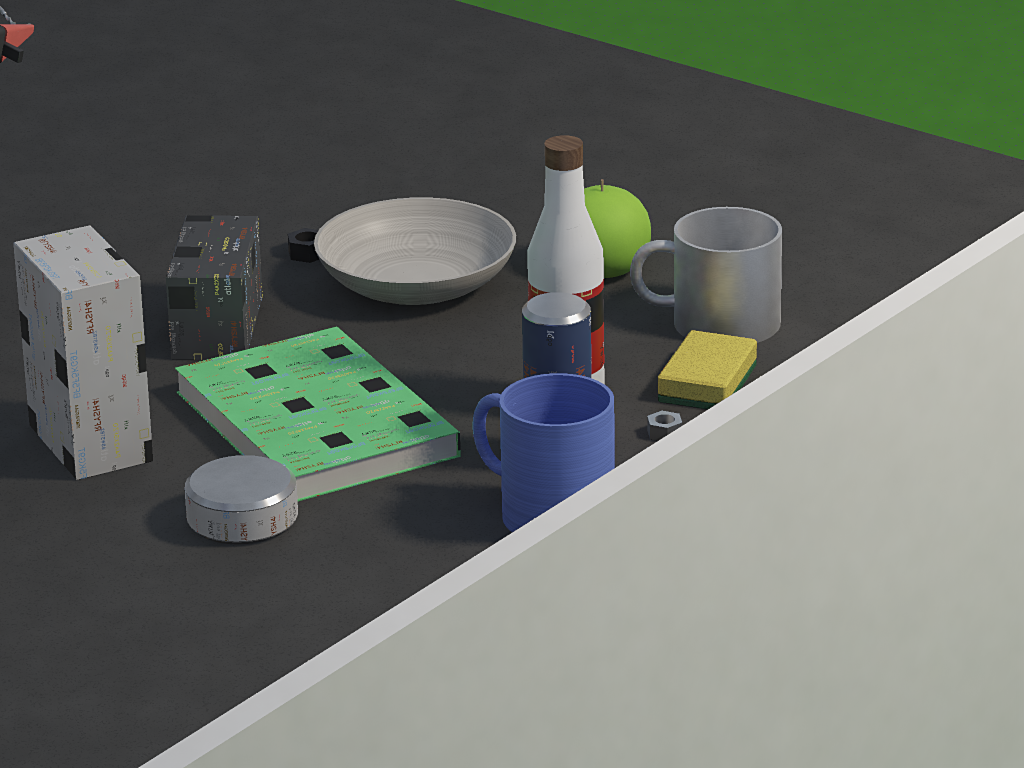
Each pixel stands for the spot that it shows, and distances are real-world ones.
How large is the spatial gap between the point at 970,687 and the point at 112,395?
697mm

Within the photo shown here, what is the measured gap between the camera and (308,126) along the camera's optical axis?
353.7 cm

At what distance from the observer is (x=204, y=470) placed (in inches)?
112.69

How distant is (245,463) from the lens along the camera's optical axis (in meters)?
2.871

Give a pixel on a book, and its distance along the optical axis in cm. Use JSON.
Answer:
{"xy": [318, 411], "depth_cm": 297.2}

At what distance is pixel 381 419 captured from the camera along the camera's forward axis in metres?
2.958

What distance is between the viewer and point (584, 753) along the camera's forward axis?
7.942ft

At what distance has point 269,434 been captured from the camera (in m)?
2.939

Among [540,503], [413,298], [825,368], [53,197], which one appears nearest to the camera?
[825,368]

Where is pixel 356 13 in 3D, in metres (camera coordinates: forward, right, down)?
(3.792, -0.157, -0.375)

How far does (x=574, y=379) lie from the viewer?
2.849 metres

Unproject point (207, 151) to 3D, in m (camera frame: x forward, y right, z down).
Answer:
(3.490, -0.284, -0.217)

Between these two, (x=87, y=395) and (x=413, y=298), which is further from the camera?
(x=413, y=298)

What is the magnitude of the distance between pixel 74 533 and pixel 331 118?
809 millimetres

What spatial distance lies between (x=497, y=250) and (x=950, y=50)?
7.616 ft

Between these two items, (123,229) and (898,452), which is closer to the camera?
(898,452)

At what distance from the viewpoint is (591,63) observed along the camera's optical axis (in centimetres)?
366.2

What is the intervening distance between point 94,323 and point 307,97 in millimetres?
771

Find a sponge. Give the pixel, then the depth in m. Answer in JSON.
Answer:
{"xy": [706, 369], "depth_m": 3.020}
